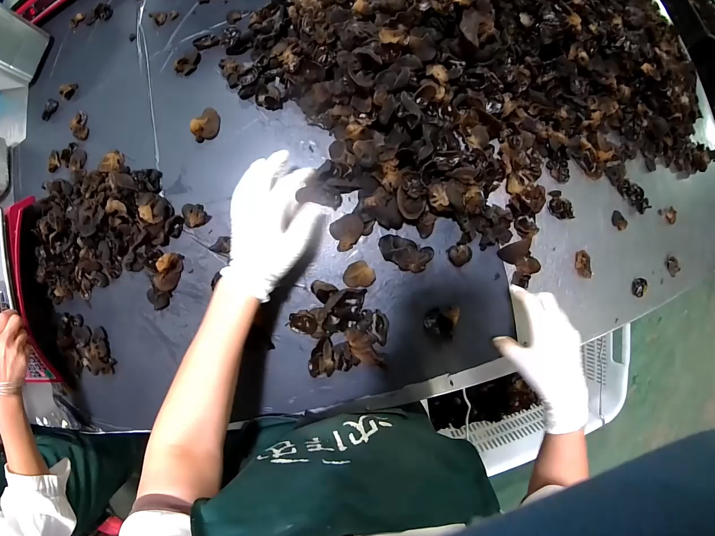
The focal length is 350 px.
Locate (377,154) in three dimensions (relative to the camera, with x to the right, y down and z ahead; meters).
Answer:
(0.024, -0.129, 0.383)

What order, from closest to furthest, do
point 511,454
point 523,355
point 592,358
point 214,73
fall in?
point 523,355, point 214,73, point 511,454, point 592,358

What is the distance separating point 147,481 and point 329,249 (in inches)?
13.22

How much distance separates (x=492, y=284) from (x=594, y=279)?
185 mm

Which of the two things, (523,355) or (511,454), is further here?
(511,454)

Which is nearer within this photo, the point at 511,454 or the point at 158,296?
the point at 158,296

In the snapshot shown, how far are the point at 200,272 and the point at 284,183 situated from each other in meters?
0.18

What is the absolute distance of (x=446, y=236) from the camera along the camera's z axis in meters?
0.44

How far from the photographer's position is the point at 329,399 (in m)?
0.45

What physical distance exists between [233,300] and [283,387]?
0.17 metres

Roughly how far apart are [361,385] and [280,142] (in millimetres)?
335

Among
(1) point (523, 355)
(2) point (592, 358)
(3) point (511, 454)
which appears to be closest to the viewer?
(1) point (523, 355)

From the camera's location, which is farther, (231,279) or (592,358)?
(592,358)

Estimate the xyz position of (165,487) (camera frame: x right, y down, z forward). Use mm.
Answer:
(-169, 206, 236)

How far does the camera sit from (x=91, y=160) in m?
0.43

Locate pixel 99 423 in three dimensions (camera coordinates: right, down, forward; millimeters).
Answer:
(-436, 279, 434)

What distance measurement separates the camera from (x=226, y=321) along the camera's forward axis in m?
0.32

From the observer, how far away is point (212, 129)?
415 mm

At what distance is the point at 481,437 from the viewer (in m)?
0.84

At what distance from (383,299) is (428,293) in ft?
0.20

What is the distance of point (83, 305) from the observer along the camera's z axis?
0.43 metres

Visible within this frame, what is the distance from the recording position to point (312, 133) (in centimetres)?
42.3

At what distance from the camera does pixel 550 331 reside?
0.32 metres
